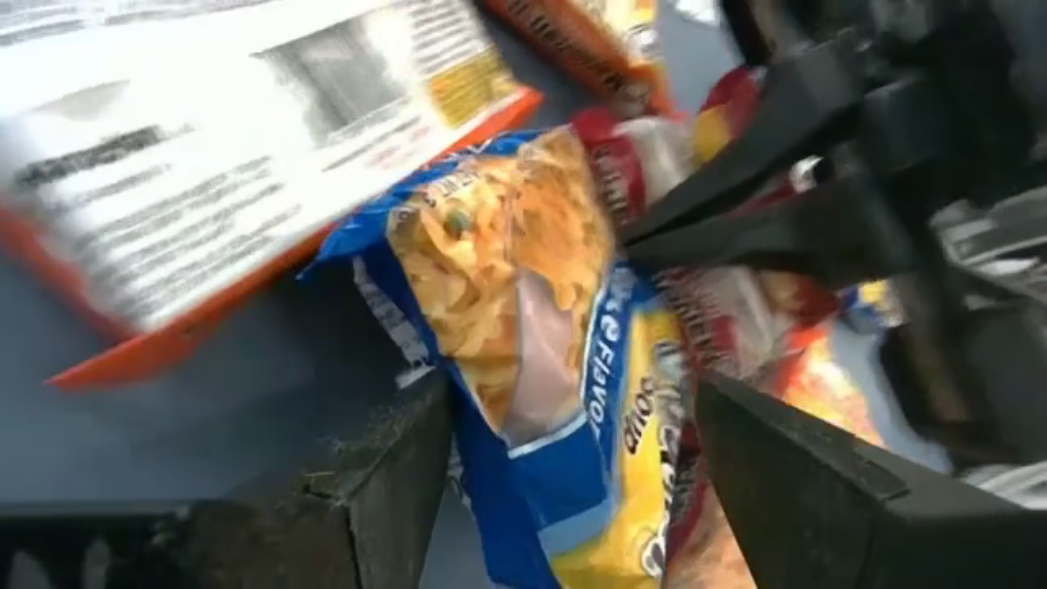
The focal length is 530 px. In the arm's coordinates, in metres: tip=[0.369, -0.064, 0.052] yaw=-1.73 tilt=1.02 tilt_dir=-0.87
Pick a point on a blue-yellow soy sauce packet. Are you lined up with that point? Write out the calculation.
Blue-yellow soy sauce packet: pixel (524, 311)
Going straight down, the gripper lands at: (568, 392)
Error right in the image: about -0.011 m
Error up in the image: about 0.016 m
Image right, in the arm's axes = (cos(yaw), sin(yaw)) = (cos(-1.73), sin(-1.73)) = (-0.159, -0.987)
Image up, in the arm's axes = (-sin(yaw), cos(yaw)) = (0.987, -0.159)
Move = error right * image right + error up * image up = -0.011 * (-0.159, -0.987) + 0.016 * (0.987, -0.159) = (0.018, 0.008) m
Target = tip + move = (0.369, -0.064) + (0.018, 0.008) = (0.387, -0.056) m
Length of the move = sqrt(0.018^2 + 0.008^2) = 0.01970 m
Lined up (within 0.02 m)? 0.01970 < 0.02, so yes
